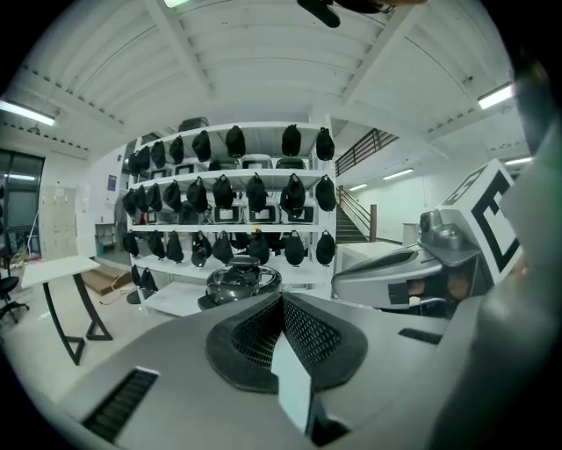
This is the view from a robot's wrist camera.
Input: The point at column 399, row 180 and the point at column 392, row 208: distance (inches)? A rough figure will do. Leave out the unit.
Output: 37
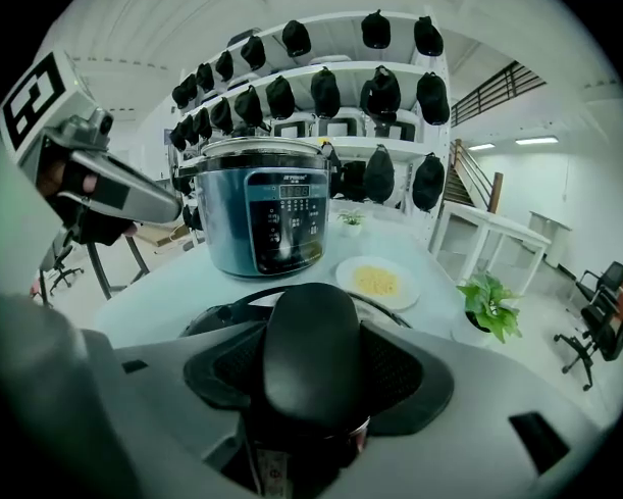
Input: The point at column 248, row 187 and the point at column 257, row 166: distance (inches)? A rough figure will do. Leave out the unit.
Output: 1
